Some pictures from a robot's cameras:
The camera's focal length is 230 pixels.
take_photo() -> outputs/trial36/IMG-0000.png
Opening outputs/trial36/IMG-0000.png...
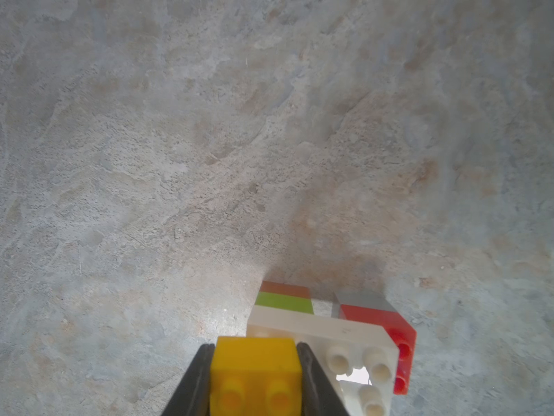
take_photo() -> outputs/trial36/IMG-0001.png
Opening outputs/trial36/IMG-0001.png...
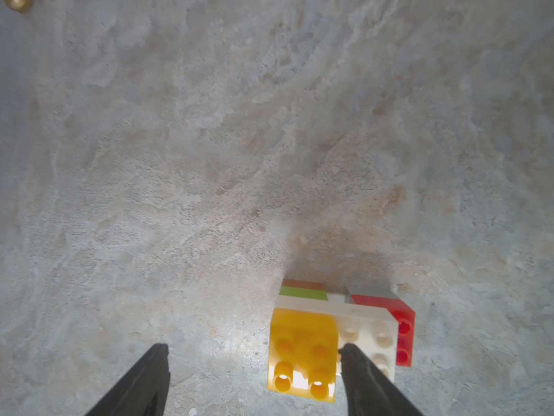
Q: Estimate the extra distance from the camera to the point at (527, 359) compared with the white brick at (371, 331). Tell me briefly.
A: 4.5 centimeters, approximately.
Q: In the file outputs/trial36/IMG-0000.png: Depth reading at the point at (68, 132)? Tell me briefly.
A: Its depth is about 16.8 centimeters.
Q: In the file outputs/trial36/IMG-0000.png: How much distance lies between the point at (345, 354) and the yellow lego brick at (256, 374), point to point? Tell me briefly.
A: They're about 4.5 centimeters apart.
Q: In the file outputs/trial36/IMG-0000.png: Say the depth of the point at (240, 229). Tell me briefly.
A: Roughly 16.1 centimeters.
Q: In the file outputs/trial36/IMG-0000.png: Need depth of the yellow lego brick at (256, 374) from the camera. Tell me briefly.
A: Somewhere near 7.0 centimeters.
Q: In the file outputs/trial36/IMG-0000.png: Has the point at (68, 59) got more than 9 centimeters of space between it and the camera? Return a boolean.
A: True
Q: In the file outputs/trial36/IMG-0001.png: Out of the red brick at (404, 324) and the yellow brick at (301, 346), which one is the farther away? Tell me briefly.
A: The red brick, it's more distant.
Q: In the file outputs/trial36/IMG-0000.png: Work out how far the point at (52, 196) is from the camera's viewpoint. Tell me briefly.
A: Close to 17.1 centimeters.
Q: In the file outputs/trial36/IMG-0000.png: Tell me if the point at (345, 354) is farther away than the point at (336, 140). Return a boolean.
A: False
